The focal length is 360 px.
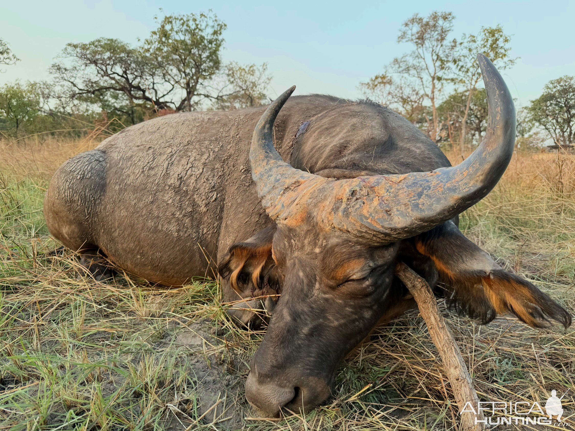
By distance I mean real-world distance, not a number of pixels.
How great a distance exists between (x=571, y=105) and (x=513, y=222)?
750 inches

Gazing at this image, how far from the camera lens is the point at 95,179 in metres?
3.88

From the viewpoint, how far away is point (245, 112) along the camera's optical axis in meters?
3.92

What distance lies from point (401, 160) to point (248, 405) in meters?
1.81

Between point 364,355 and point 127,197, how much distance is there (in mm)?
2775

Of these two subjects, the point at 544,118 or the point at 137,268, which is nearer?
the point at 137,268

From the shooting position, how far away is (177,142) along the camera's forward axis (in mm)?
3861

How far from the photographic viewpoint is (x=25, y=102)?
23.4m

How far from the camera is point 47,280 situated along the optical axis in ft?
11.5

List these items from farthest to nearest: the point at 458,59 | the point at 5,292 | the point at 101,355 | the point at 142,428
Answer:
the point at 458,59
the point at 5,292
the point at 101,355
the point at 142,428

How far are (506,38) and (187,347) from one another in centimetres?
2721

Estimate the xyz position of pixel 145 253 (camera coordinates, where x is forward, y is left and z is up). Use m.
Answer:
(3.65, 1.42, -0.38)

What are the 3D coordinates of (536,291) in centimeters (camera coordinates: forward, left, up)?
(171, -117, -35)

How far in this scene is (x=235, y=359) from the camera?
8.16ft

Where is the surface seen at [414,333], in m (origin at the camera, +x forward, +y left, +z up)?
(2.78, -0.97, -0.90)

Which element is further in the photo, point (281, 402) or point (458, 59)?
point (458, 59)

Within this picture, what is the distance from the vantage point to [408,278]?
2047 mm

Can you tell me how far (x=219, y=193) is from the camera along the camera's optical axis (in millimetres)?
3492

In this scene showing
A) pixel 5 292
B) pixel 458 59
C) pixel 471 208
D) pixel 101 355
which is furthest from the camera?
pixel 458 59

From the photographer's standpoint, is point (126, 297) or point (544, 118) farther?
point (544, 118)

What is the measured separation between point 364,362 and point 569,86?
24.9m

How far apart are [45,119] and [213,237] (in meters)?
27.5

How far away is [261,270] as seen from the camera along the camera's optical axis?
263 centimetres
